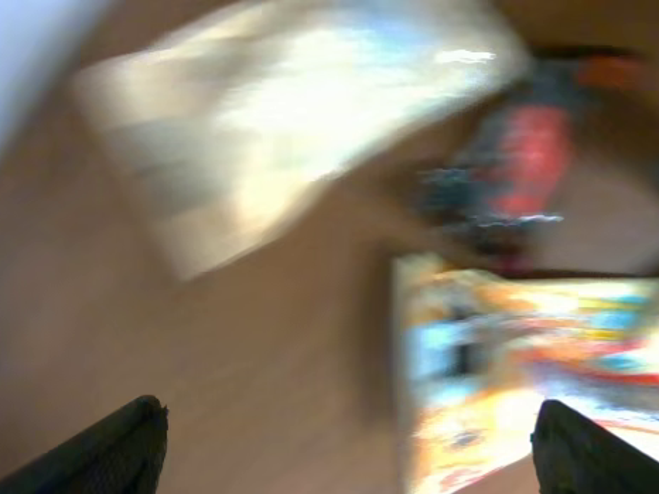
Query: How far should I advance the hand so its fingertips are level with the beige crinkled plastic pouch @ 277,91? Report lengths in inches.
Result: 8.8 inches
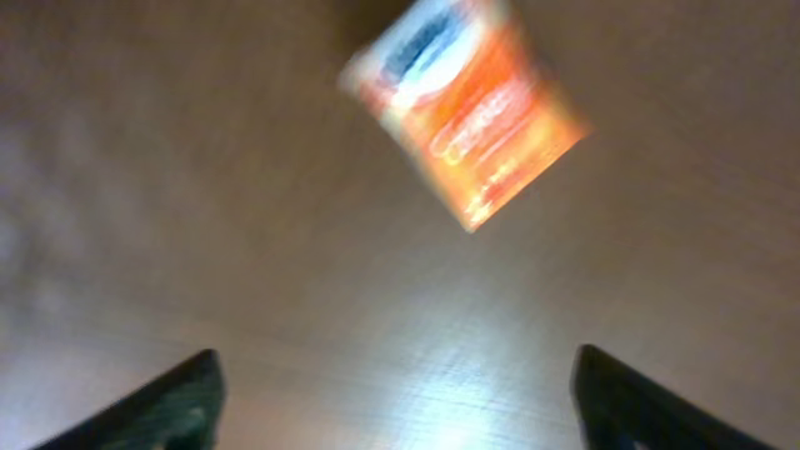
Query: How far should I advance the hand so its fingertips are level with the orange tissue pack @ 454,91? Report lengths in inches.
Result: 2.6 inches
